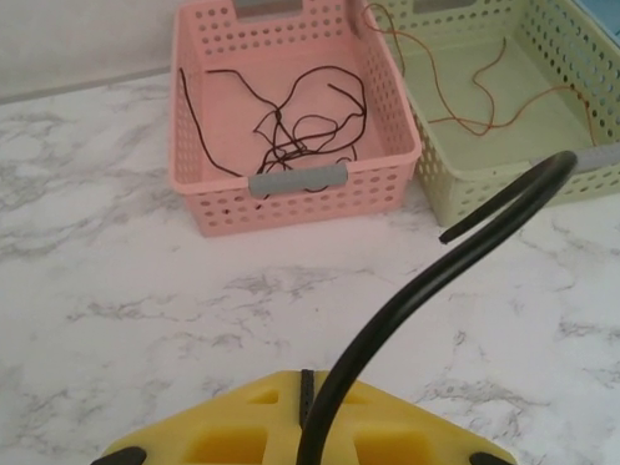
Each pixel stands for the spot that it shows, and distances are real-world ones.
Operator: What is the direct line distance between pixel column 478, row 313 and pixel column 208, row 421? Round it.
Robot: approx. 37 centimetres
Operator: If I'm looking through this camera, how far away is pixel column 313, row 289? Round it.
Robot: approx. 42 centimetres
Operator: For this image, determine the depth of pixel column 591, row 21. Round it.
Robot: approx. 49 centimetres
Operator: How far back from the lens is pixel column 60, row 122? Round it.
Robot: approx. 58 centimetres
Operator: Work out how far pixel column 591, row 21 is from pixel column 313, row 289. Round it.
Robot: approx. 39 centimetres
Operator: Find the difference in distance from the camera, pixel column 433, row 231 versus pixel column 208, row 421. Round it.
Robot: approx. 38 centimetres
Operator: What's the straight distance from pixel column 433, row 231 over to pixel column 60, row 122? Round it.
Robot: approx. 45 centimetres
Operator: What's the depth to pixel column 478, row 313? Round it.
Robot: approx. 40 centimetres
